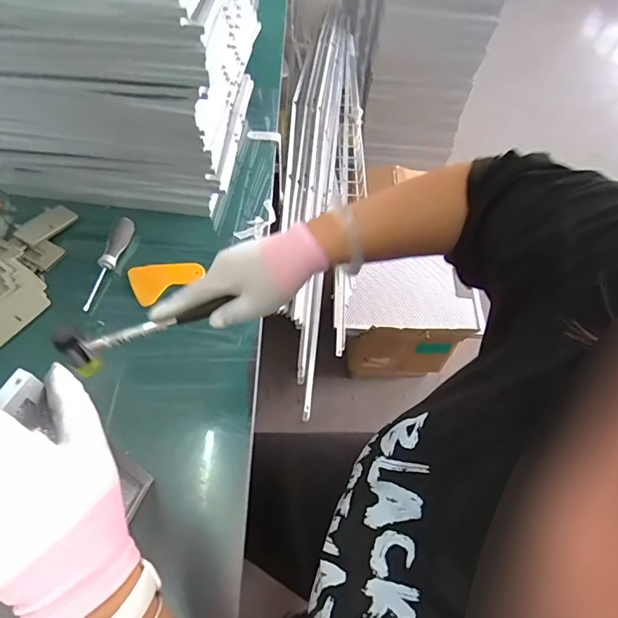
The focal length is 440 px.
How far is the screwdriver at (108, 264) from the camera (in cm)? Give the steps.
Edges: (134, 223), (82, 308)
True span across the line of sight ≈ 14.6 cm
Apparent span = √((134 - 82)² + (308 - 223)²) = 100 px
Depth = focal length · true span / apparent span = 440 · 14.6 / 100 = 64.2 cm
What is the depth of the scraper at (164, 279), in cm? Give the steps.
Edges: (136, 300), (200, 264)
True span across the line of sight ≈ 10.7 cm
Apparent span = √((200 - 136)² + (300 - 264)²) = 73 px
Depth = focal length · true span / apparent span = 440 · 10.7 / 73 = 64.5 cm
